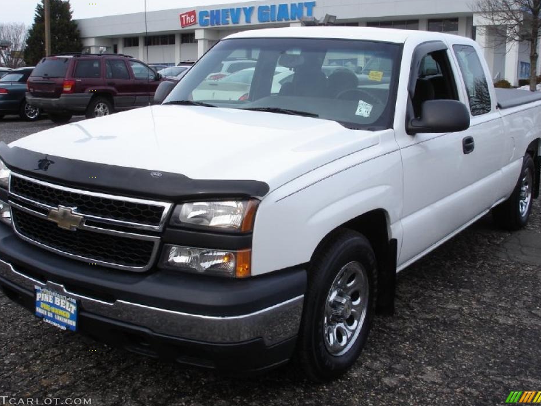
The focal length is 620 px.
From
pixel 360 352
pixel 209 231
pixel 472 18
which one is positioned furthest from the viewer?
pixel 472 18

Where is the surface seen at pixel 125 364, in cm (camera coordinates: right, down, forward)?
(-78, 87, 335)

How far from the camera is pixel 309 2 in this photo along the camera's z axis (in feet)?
144

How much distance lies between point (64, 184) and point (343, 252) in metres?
1.33

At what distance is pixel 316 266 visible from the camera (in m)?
2.88

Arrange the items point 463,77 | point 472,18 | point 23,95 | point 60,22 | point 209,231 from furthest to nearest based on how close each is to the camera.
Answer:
point 60,22 → point 472,18 → point 23,95 → point 463,77 → point 209,231

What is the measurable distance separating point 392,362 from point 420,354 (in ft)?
0.66

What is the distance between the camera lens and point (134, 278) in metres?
2.63

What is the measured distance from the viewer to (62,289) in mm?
2786

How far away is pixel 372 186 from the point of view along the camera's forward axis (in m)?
3.26

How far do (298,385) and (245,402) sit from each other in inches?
11.8

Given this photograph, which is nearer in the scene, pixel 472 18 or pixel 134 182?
pixel 134 182

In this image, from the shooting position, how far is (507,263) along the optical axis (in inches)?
207

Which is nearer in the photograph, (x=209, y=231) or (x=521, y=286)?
(x=209, y=231)

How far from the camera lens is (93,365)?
3334 millimetres

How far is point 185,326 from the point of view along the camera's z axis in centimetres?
252

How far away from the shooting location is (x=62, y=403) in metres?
2.96

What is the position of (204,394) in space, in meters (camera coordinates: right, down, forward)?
(-0.32, 0.94, 3.06)

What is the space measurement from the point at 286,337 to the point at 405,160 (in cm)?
139

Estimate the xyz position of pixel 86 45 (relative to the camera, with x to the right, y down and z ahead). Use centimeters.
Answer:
(-1815, -1548, 6131)

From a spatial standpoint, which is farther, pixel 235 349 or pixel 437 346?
pixel 437 346

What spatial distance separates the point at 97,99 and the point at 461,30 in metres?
31.9

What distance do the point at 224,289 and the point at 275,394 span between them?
0.84 m
